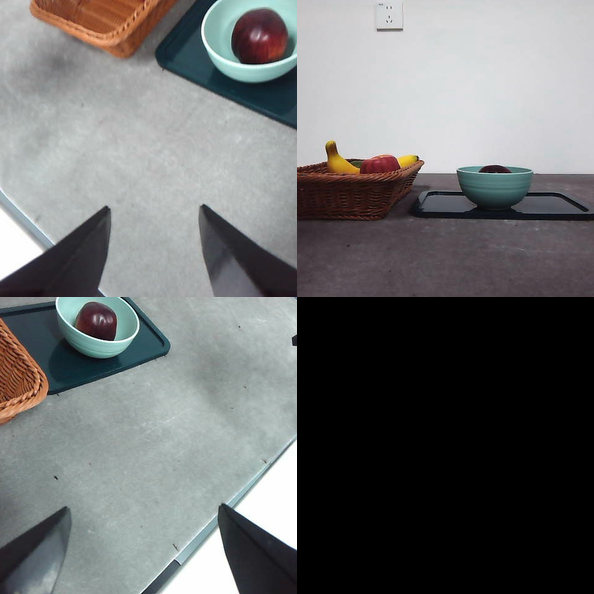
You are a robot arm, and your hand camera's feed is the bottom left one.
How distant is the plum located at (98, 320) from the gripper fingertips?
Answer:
about 34.6 cm
